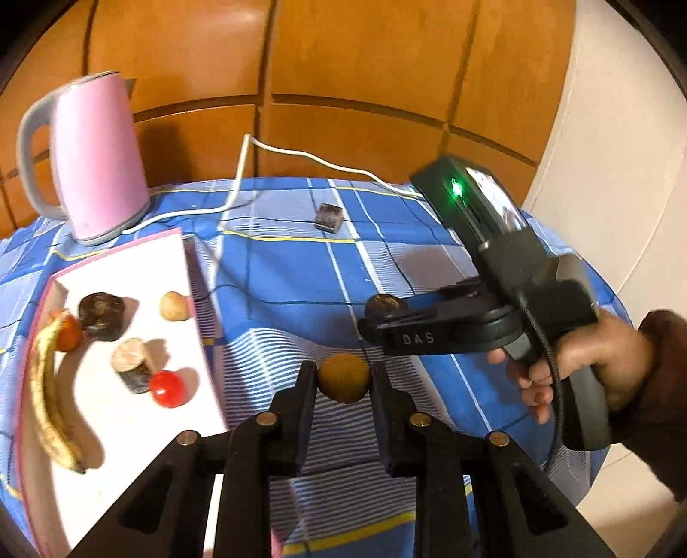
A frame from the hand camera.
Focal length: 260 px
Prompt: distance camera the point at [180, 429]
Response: 134 millimeters

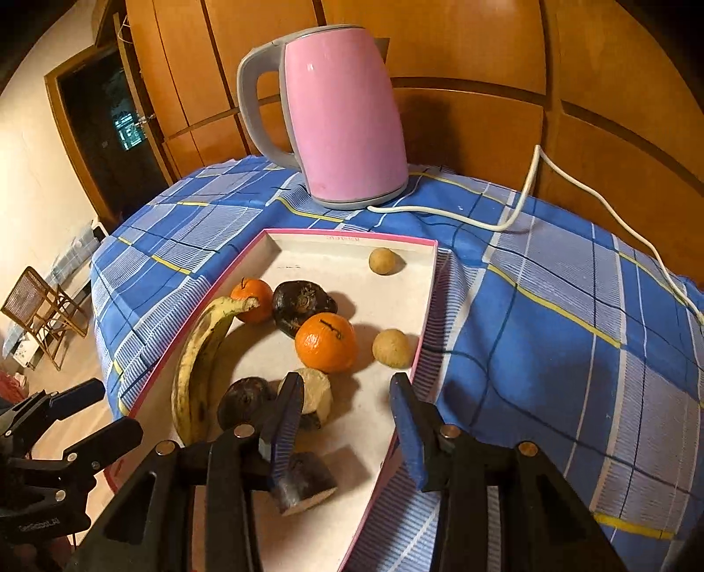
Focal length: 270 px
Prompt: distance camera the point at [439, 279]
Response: 223 millimeters

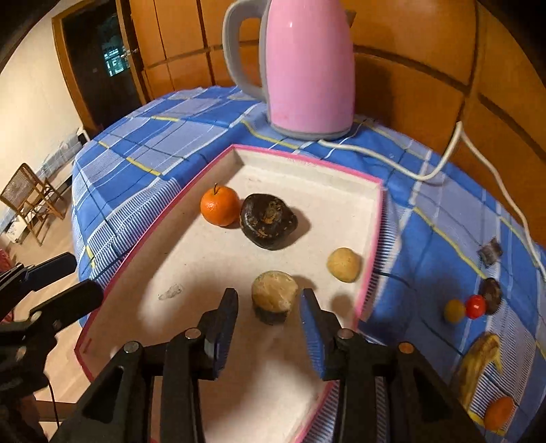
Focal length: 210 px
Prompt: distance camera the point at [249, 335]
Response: 147 millimeters

